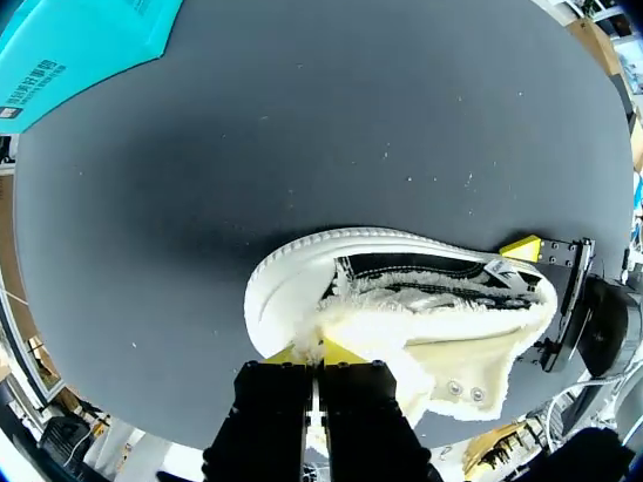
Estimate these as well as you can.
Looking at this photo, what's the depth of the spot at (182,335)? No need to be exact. about 19 centimeters
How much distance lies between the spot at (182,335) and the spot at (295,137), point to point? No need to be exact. about 19 centimeters
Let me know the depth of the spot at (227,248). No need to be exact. about 17 centimeters
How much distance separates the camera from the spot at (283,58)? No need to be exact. about 15 centimeters
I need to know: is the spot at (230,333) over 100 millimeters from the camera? yes
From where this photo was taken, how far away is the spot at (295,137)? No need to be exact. about 16 centimeters
